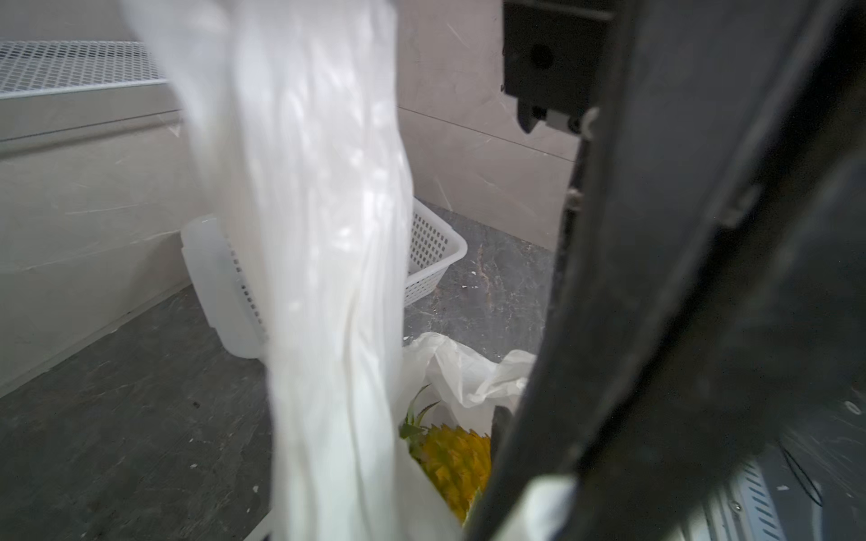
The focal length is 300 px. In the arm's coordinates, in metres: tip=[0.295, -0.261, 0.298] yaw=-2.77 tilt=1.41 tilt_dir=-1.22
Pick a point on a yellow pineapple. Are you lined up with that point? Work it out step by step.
Yellow pineapple: at (449, 451)
Going straight down, the gripper lands: below the picture
Gap right in the picture: about 0.002 m
Gap up in the picture: about -0.014 m (measured in the arm's xy plane; from this camera angle, the point appears above the landing spot)
Picture right, in the arm's axes = (cos(yaw), sin(yaw)) = (cos(-2.77), sin(-2.77)) = (-0.932, -0.363)
Picture up, in the arm's axes = (-sin(yaw), cos(yaw)) = (0.363, -0.932)
Move = gap right * picture right + gap up * picture up = 0.002 * (-0.932, -0.363) + (-0.014) * (0.363, -0.932) = (-0.007, 0.012) m
New position = tip + move = (0.295, -0.261) + (-0.007, 0.012) = (0.288, -0.249) m
Distance to move = sqrt((-0.007)^2 + 0.012^2) = 0.014 m
Lined up (within 0.02 m)? 0.014 < 0.02, so yes
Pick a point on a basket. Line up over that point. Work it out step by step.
Basket: at (437, 246)
Going straight down, the gripper lands: below the picture
Gap right in the picture: about 0.030 m
Gap up in the picture: about 0.380 m
Picture right, in the arm's axes = (cos(yaw), sin(yaw)) = (cos(-2.77), sin(-2.77)) = (-0.932, -0.363)
Picture up, in the arm's axes = (-sin(yaw), cos(yaw)) = (0.363, -0.932)
Move = gap right * picture right + gap up * picture up = 0.030 * (-0.932, -0.363) + 0.380 * (0.363, -0.932) = (0.110, -0.365) m
New position = tip + move = (0.295, -0.261) + (0.110, -0.365) = (0.405, -0.626) m
Distance to move = sqrt(0.110^2 + (-0.365)^2) = 0.381 m
Already lined up (within 0.02 m)? 0.381 >= 0.02, so no
